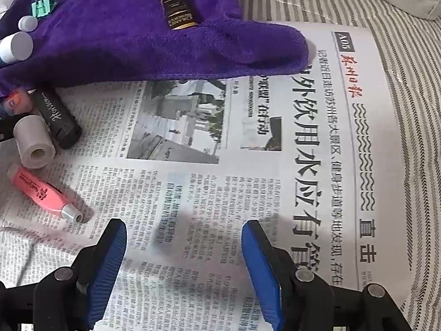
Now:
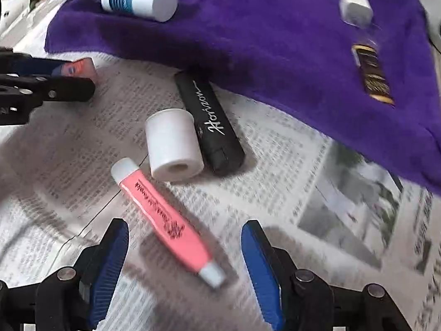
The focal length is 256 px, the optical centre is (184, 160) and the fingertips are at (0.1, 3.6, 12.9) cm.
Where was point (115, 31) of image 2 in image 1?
[4, 79]
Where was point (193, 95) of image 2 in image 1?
[42, 102]
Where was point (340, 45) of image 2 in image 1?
[153, 5]
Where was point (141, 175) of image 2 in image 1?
[22, 170]
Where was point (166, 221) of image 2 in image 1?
[37, 191]
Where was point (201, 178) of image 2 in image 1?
[59, 155]
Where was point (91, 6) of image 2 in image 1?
out of view
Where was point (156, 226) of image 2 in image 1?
[33, 196]
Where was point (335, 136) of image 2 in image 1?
[148, 77]
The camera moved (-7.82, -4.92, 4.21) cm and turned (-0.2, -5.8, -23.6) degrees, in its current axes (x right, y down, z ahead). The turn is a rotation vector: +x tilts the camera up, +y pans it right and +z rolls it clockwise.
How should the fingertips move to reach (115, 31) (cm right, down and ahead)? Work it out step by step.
In image 1: (4, 79)
Lens distortion: too large to triangulate
Estimated depth ≈ 18.6 cm
Right of the camera ≈ -5.7 cm
Down from the camera ≈ -10.5 cm
Offset = (right, down, depth) − fingertips = (-5.7, -10.5, 18.6) − (0.1, 3.6, 12.9) = (-5.8, -14.1, 5.7) cm
Between the fingers? no
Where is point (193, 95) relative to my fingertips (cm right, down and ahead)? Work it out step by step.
In image 1: (42, 102)
Lens distortion: too large to triangulate
Estimated depth ≈ 16.0 cm
Right of the camera ≈ 0.5 cm
Down from the camera ≈ -4.2 cm
Offset = (right, down, depth) − fingertips = (0.5, -4.2, 16.0) − (0.1, 3.6, 12.9) = (0.4, -7.8, 3.1) cm
Between the fingers? no
